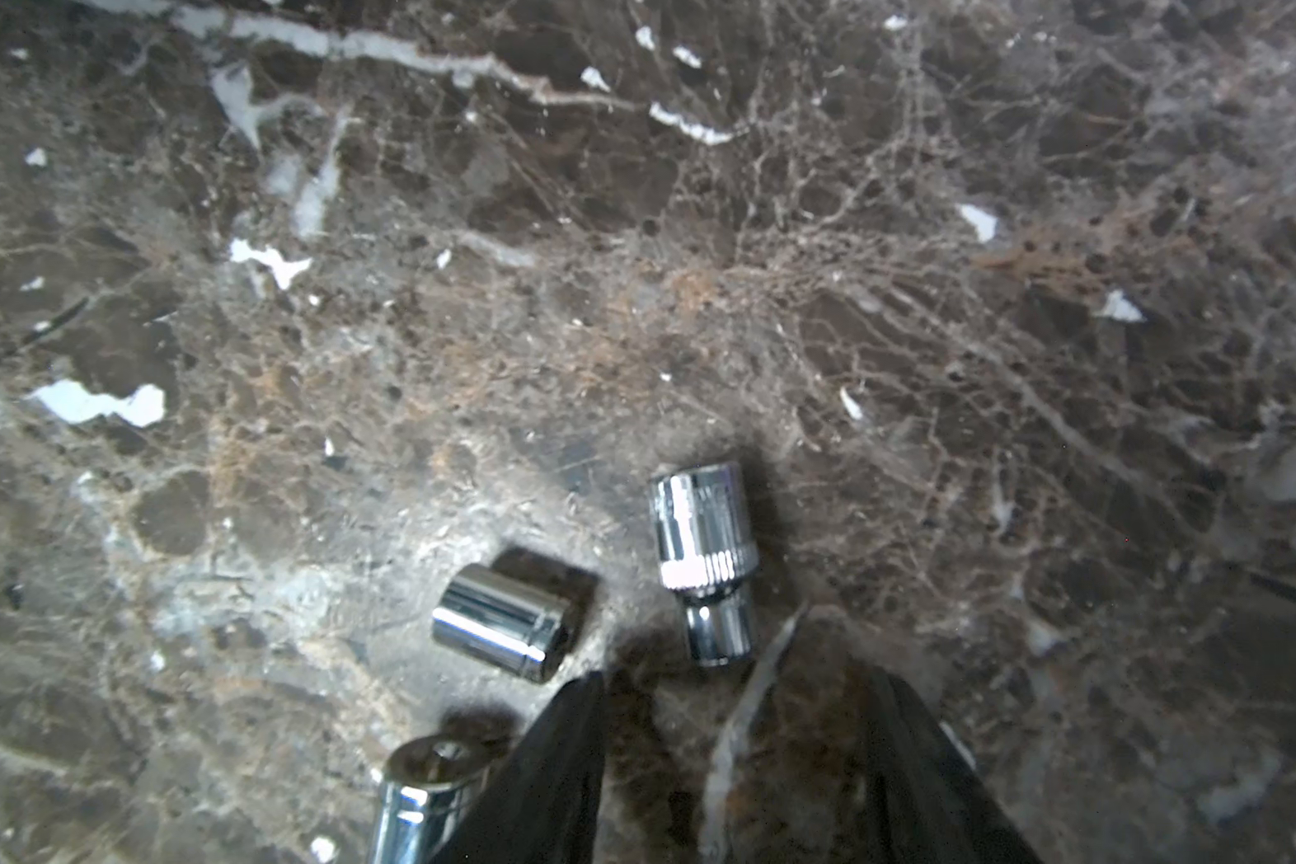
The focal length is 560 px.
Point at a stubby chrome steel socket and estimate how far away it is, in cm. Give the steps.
Pixel: (705, 551)
Edges: (659, 574), (759, 557)
Size in pixels = √((759 - 659)² + (574 - 557)²) = 101 px
Real size ≈ 1.7 cm
Depth = focal length · real size / size in pixels = 560 · 1.7 / 101 = 9.4 cm
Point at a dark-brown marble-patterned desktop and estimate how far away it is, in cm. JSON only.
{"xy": [1014, 233], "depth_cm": 10.4}
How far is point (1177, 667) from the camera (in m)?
0.10
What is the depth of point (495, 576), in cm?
9.8
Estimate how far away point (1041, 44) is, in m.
0.11
